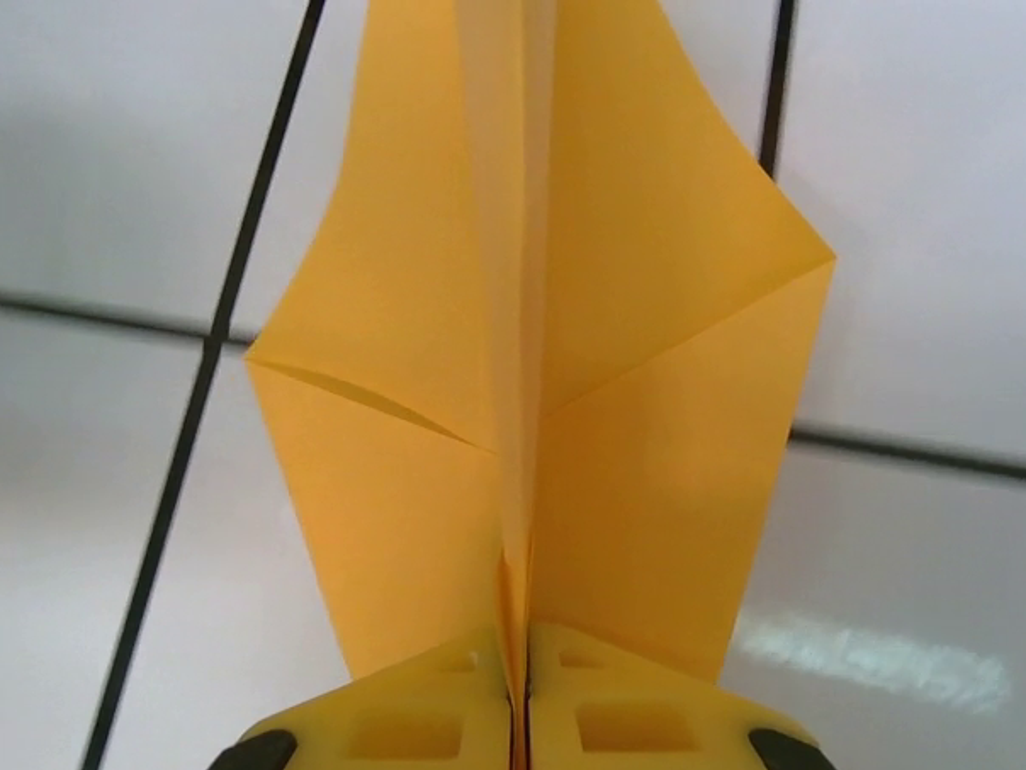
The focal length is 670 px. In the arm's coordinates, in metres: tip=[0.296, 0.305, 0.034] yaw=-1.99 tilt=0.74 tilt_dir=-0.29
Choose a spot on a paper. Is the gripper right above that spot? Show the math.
Paper: at (530, 356)
Spot straight below the gripper: (534, 651)
Error right in the image ≈ 0.001 m
Error up in the image ≈ 0.052 m
Image right, in the arm's axes = (cos(yaw), sin(yaw)) = (cos(-1.99), sin(-1.99)) = (-0.407, -0.913)
Image up, in the arm's axes = (-sin(yaw), cos(yaw)) = (0.913, -0.407)
Move = error right × image right + error up × image up = 0.001 × (-0.407, -0.913) + 0.052 × (0.913, -0.407) = (0.047, -0.022) m
Target = tip + move = (0.296, 0.305) + (0.047, -0.022) = (0.343, 0.283) m
Distance to move = √(0.047² + (-0.022)²) = 0.052 m
Lined up (within 0.02 m)? 0.052 ≥ 0.02, so no
